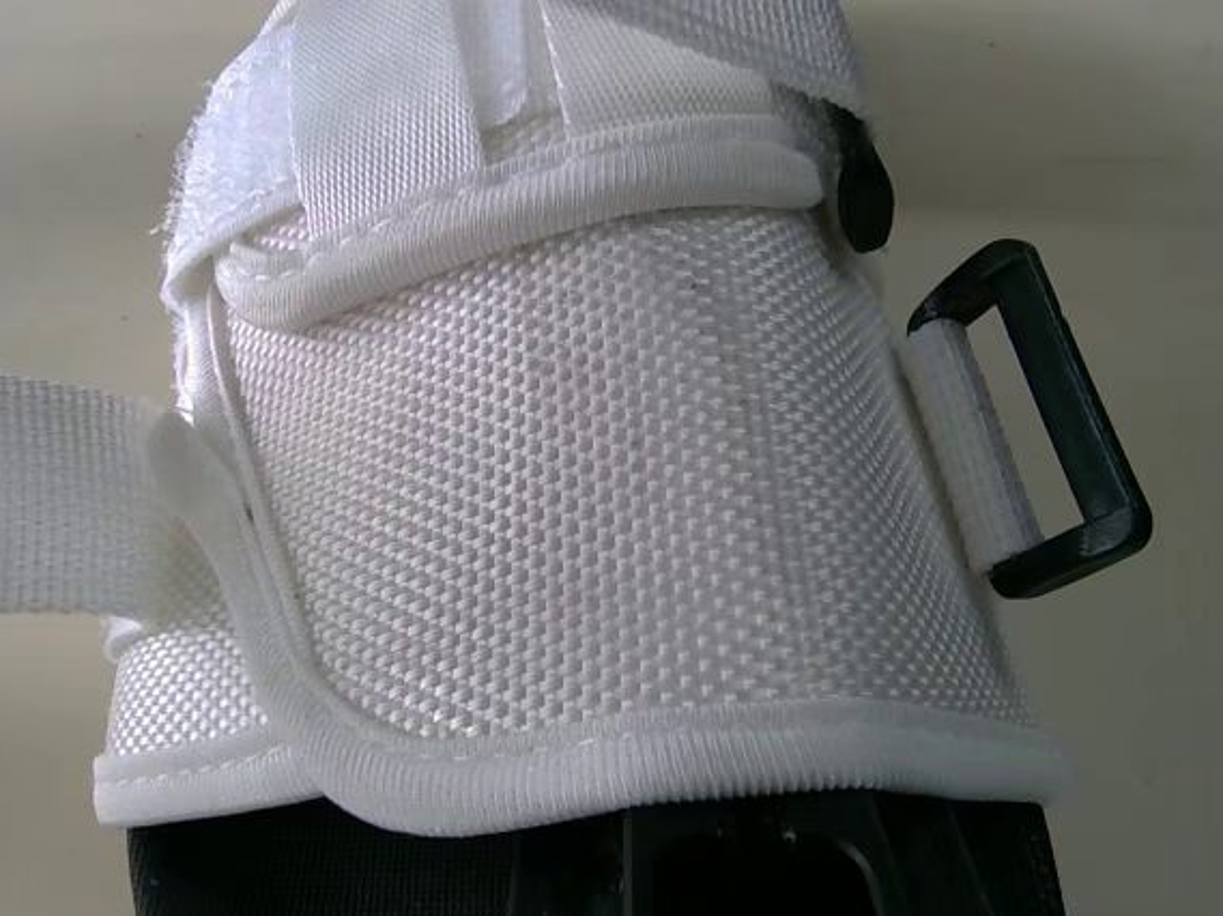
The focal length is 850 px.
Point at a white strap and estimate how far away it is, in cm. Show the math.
Pixel: (994, 514)
Endpoints: (929, 323), (1008, 555)
Apparent size = √((1008 - 929)² + (555 - 323)²) = 245 px
True size ≈ 2.9 cm
Distance = focal length · true size / apparent size = 850 · 2.9 / 245 = 10.1 cm
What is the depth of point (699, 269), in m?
0.075
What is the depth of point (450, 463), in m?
0.073
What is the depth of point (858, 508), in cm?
7.2
